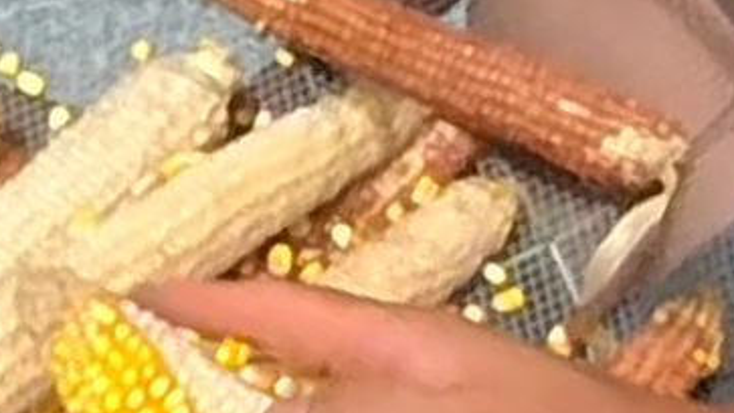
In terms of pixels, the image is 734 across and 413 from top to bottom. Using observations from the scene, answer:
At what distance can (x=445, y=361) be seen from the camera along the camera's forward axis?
383 millimetres

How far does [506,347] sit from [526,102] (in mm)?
166

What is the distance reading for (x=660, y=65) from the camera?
1.905ft

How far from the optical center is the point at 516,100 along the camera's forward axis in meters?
0.533

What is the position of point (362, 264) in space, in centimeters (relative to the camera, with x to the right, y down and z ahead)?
(-0.2, 2.0, 52.9)

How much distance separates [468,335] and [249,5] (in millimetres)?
220

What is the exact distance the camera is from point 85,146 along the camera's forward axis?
524mm

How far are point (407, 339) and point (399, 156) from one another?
0.562 feet

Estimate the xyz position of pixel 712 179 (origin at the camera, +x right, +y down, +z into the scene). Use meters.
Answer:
(0.124, -0.010, 0.548)

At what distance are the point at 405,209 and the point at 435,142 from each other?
2.9 centimetres

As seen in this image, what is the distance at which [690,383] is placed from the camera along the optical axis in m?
0.492

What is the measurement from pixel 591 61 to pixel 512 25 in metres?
0.035

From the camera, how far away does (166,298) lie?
42.3cm

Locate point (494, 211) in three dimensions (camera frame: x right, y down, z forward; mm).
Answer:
(46, 2, 549)

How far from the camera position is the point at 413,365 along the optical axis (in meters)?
0.384

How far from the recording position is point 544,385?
377mm

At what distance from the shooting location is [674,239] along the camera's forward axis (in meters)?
0.554
